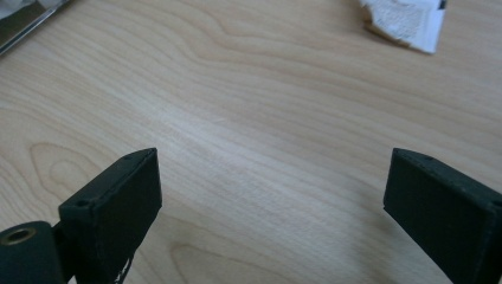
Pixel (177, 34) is 0 inches above the tabletop.
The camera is 5 inches above the tabletop.
